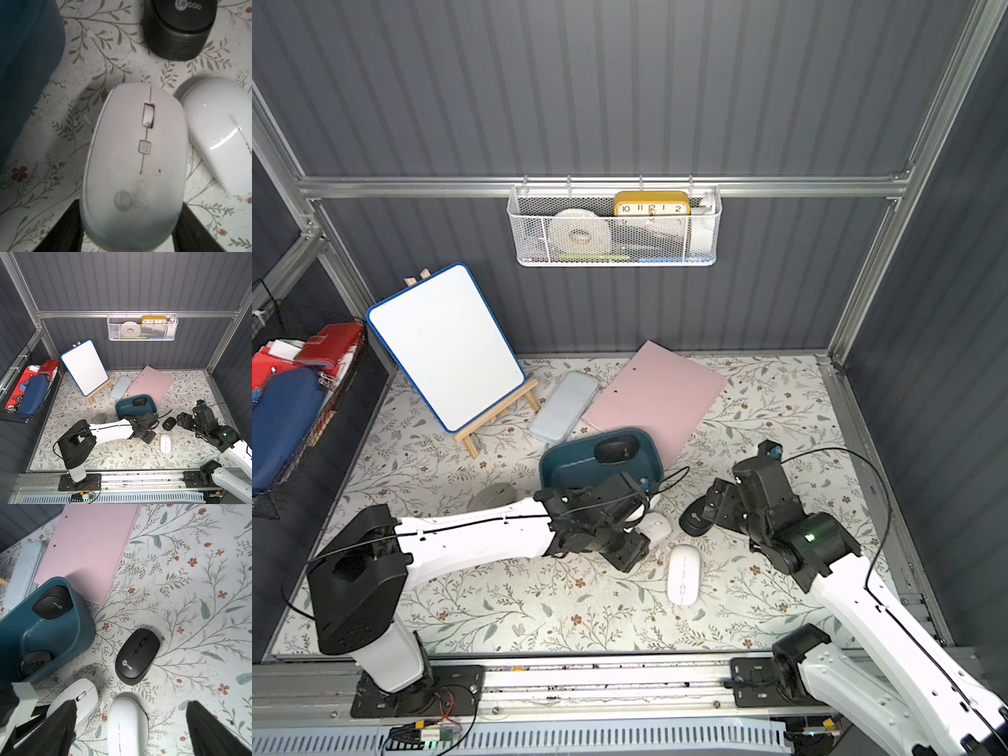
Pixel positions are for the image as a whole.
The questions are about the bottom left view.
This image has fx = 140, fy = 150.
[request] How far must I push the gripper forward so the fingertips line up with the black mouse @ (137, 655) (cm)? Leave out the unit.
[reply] 13.2
